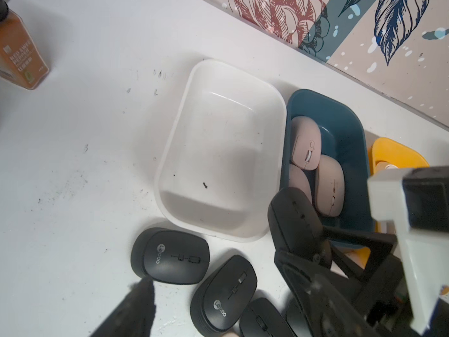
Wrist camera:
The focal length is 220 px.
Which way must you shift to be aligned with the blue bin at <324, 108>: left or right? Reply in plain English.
Measured against the claw, the blue bin at <324, 108> lies right.
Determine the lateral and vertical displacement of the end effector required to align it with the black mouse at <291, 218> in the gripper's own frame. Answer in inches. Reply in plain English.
The sideways and vertical offset from the gripper's axis to the black mouse at <291, 218> is 2.3 in to the right and 2.0 in down.
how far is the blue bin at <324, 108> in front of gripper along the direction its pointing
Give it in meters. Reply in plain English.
In the pointing direction, the distance still to close between the jaws and the blue bin at <324, 108> is 0.353 m.
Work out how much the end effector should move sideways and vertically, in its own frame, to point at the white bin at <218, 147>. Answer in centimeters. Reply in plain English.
To line the gripper up with the white bin at <218, 147> in its own frame, it should move 2.1 cm to the left and 5.3 cm down.
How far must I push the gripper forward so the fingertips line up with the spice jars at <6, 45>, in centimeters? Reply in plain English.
The remaining forward travel before the fingers are even with the spice jars at <6, 45> is 20.2 cm.
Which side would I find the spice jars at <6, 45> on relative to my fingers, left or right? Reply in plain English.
To grasp the spice jars at <6, 45>, the jaws have to slide left.
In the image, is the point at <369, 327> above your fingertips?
No.
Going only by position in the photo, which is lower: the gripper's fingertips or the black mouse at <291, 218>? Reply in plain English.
In the photo, the gripper's fingertips appear lower than the black mouse at <291, 218>.
